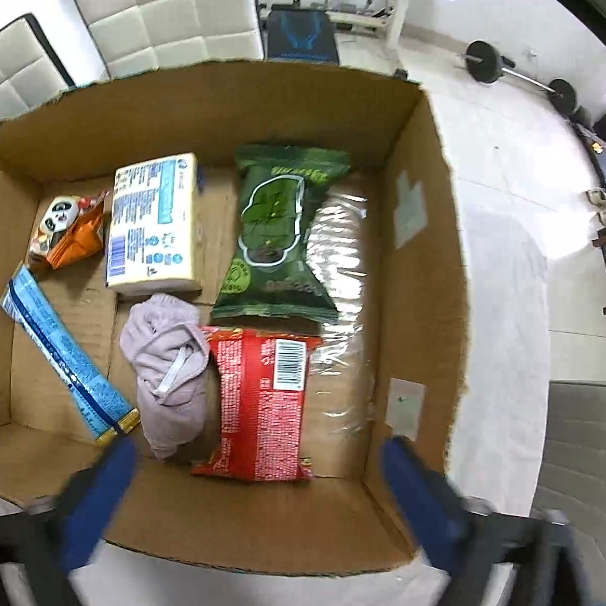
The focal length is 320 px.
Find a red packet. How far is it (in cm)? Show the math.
Location: (261, 368)
Endpoints: (251, 480), (262, 332)
Apparent size = √((262 − 251)² + (480 − 332)²) = 148 px
Real size ≈ 8.9 cm
Depth = focal length × real size / apparent size = 320 × 8.9 / 148 = 19.2 cm
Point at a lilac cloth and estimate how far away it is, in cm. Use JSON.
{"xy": [163, 342], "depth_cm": 17.9}
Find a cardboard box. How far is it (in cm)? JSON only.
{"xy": [22, 438], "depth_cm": 19.8}
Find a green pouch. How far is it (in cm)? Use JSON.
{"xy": [270, 278], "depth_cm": 17.8}
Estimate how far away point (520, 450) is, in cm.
20.2
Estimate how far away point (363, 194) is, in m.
0.212
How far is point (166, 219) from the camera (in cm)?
17.7
